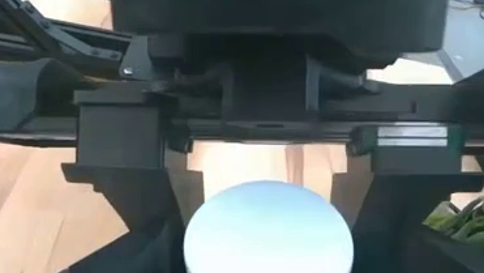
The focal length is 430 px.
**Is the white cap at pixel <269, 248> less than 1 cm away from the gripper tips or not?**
no

